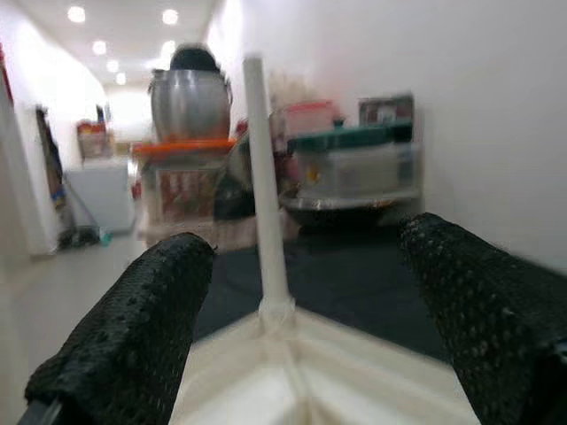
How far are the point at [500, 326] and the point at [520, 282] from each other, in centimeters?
1.0 centimeters.
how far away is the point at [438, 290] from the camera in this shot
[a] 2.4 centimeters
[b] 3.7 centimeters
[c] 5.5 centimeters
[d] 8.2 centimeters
d
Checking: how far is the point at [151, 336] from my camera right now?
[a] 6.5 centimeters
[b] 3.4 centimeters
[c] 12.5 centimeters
a
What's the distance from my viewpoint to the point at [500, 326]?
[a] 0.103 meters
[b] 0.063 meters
b
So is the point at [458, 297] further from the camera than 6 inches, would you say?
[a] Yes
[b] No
b
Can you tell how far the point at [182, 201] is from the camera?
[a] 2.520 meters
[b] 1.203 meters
b
